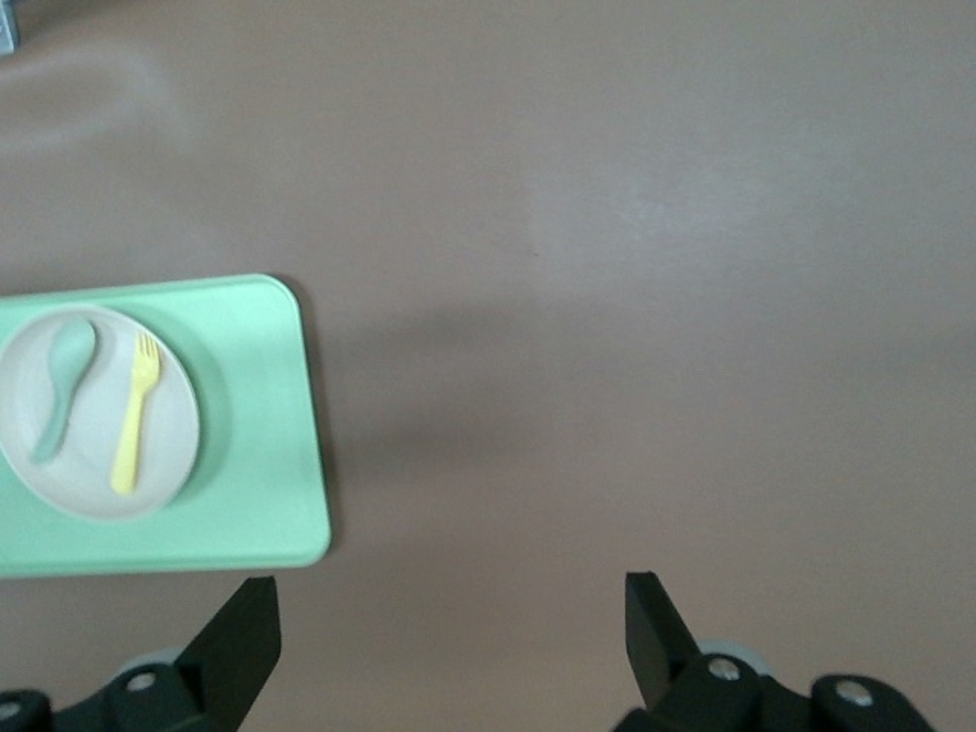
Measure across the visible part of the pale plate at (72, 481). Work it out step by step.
Real size ≈ 19.8 cm
Edge pixels: (99, 307), (99, 519)
Apparent size = 519 − 307 = 212 px
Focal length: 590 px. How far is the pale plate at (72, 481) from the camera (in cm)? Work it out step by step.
Depth = focal length × real size ÷ apparent size = 590 × 19.8 ÷ 212 = 55.1 cm
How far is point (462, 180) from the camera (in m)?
0.481
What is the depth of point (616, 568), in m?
0.523
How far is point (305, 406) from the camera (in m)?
0.523
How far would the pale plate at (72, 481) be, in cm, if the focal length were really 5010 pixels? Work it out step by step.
Depth = focal length × real size ÷ apparent size = 5010 × 19.8 ÷ 212 = 467.9 cm
